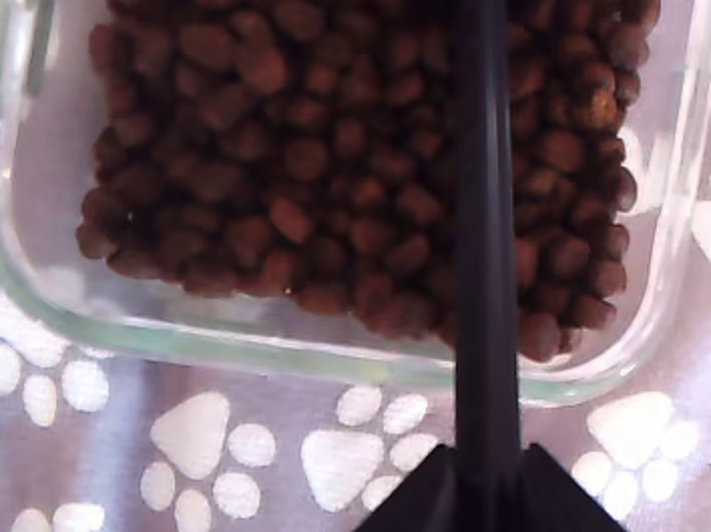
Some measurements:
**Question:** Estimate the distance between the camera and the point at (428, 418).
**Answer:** Roughly 0.217 metres from the viewpoint.

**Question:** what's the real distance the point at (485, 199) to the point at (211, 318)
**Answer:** Around 0.092 metres, point to point.

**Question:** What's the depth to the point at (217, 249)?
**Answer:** It's 0.175 metres away.

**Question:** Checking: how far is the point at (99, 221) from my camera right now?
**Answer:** Looks like 0.172 metres.

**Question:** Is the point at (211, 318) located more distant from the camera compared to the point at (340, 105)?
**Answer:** yes

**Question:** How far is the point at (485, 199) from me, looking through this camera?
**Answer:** Its depth is about 0.137 metres.

